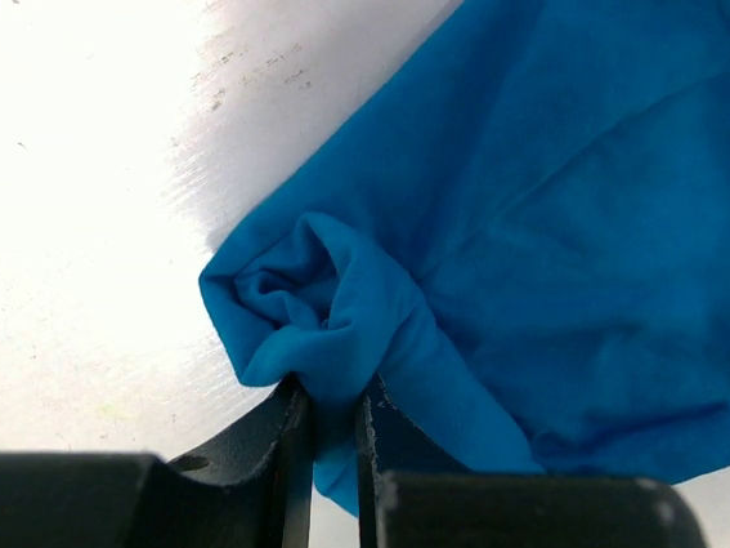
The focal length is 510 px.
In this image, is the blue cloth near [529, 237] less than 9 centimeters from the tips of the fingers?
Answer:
yes
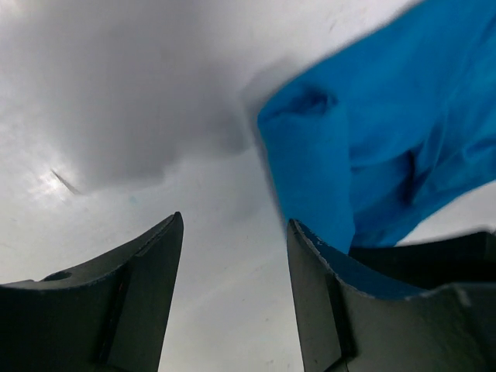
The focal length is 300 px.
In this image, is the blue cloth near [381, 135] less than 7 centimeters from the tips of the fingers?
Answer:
no
